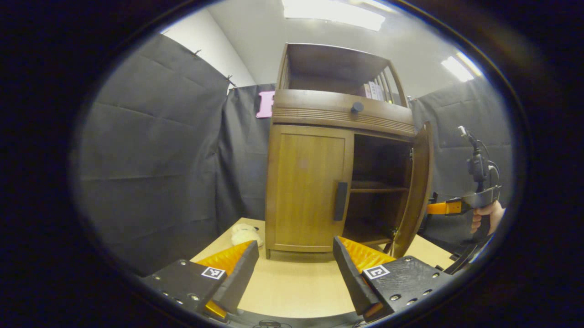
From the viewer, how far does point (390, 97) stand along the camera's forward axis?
624 mm

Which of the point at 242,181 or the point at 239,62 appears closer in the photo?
the point at 242,181

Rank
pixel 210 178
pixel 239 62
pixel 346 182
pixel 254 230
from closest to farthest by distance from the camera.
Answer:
pixel 346 182
pixel 254 230
pixel 210 178
pixel 239 62

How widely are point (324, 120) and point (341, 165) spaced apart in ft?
0.677

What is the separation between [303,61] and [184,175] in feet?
4.342

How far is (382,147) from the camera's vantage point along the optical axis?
79.2 centimetres

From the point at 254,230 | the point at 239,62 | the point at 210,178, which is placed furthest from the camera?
the point at 239,62

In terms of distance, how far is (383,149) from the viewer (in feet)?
2.546

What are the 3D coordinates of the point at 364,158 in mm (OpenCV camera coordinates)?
(481, -54, 887)

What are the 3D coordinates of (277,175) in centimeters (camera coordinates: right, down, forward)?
(-5.6, 4.2, 55.2)

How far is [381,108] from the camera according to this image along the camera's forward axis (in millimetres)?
515

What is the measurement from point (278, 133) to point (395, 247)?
833 millimetres

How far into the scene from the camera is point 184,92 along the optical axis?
2.636ft

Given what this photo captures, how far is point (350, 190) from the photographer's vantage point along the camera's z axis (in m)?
0.531

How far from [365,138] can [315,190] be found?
0.348 meters

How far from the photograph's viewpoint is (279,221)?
0.560 metres

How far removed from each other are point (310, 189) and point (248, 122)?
3.630ft

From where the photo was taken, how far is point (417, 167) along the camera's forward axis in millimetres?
450

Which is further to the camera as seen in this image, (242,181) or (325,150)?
(242,181)

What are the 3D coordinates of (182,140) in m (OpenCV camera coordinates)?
(-0.859, -0.230, 0.894)

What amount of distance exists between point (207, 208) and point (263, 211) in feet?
1.756

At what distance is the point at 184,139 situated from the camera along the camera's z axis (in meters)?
0.910

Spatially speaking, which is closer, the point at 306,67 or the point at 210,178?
the point at 306,67
